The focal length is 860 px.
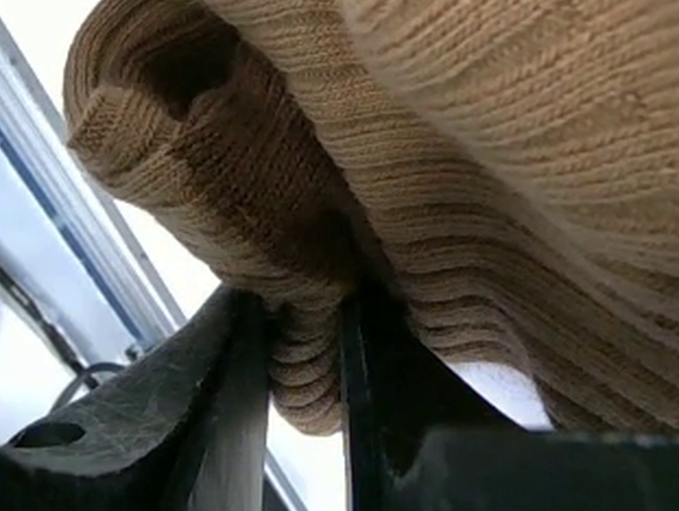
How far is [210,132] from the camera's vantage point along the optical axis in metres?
0.10

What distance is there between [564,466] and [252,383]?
0.242ft

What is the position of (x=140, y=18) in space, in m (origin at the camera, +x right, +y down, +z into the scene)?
(-0.026, -0.031, 0.110)

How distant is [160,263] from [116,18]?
0.600 ft

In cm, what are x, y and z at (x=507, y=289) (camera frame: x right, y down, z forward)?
(2.1, 0.4, 11.1)

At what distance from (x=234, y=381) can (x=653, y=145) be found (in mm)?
48

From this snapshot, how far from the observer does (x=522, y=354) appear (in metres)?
0.12

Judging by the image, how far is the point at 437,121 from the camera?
0.09 m

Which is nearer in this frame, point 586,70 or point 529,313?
point 586,70

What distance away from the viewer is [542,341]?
11.1 centimetres

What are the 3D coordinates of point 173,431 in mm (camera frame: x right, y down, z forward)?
(-15, 15, 77)

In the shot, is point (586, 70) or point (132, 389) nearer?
point (586, 70)

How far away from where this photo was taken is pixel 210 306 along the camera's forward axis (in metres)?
0.12

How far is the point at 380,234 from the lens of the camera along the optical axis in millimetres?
115

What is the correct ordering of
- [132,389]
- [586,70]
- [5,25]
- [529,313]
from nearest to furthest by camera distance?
[586,70] → [132,389] → [529,313] → [5,25]

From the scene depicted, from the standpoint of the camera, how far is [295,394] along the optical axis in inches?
5.52

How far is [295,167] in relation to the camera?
0.11 m

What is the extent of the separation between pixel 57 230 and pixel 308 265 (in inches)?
10.31

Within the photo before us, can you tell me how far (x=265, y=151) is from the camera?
11.0cm

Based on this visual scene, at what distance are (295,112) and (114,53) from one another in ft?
0.08

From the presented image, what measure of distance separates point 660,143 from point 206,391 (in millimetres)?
50

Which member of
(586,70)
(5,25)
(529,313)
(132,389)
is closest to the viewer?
(586,70)
